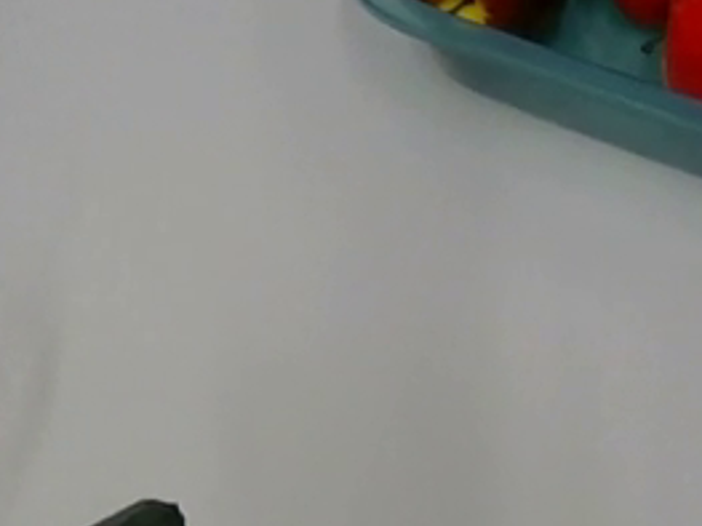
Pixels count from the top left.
3D dist the surface at [308, 4] to the surface at [591, 142]: 18 cm
3D dist the surface at [407, 463] to the surface at [636, 444]: 10 cm
3D dist the surface at [129, 263] to the surface at [471, 140]: 18 cm
the surface at [129, 263] distance from viewpoint: 54 cm
